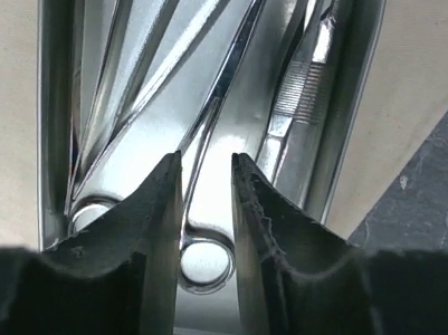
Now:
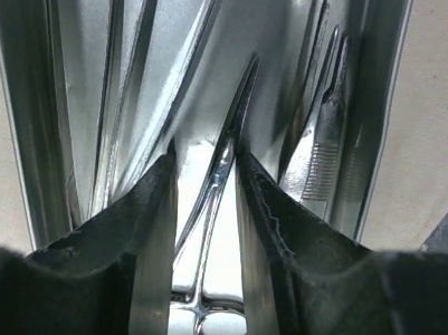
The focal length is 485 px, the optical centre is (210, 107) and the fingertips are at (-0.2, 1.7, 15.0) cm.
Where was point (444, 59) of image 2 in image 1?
out of view
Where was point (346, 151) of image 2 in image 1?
[340, 67]
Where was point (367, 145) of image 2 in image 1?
[360, 53]
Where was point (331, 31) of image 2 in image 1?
out of view
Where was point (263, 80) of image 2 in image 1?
out of view
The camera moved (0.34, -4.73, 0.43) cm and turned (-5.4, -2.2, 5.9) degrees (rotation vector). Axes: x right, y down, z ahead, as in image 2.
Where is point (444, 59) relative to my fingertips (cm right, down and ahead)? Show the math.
Match in image 1: out of view, so can't triangulate
Estimated depth ≈ 13.2 cm
Right of the camera = (x - centre x) × depth / focal length = (444 - 210) × 13.2 / 485 = 6.4 cm
Down from the camera = (y - centre y) × depth / focal length = (59 - 107) × 13.2 / 485 = -1.3 cm
From the fingertips = (right, down, depth) - fingertips = (6.4, -1.3, 13.2) - (-0.2, 1.7, 15.0) = (6.6, -3.0, -1.8) cm
Between the fingers? no
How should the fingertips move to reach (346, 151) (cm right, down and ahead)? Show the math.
Match in image 1: (340, 67)
Lens distortion: small
Corrected for the turn = (340, 67) rotated by (5.4, 2.2, -5.9) degrees = (355, 5)
Shift in y = 5 - 151 = -146 px
Pixels from centre = 5 - 107 = -102 px
Depth = (focal length × move down - pixels from centre × move ahead) / shift = (485 × (-4.73) - (-102) × 0.43) / (-146) = (-2294.05 - (-43.86)) / (-146) = -2250.19 / (-146) = 15.4 cm
Right of the camera = (x - centre x) × depth / focal length = (346 - 210) × 15.4 / 485 = 4.3 cm
Down from the camera = (y - centre y) × depth / focal length = (151 - 107) × 15.4 / 485 = 1.4 cm
From the fingertips = (right, down, depth) - fingertips = (4.3, 1.4, 15.4) - (-0.2, 1.7, 15.0) = (4.5, -0.3, 0.4) cm
Between the fingers? maybe
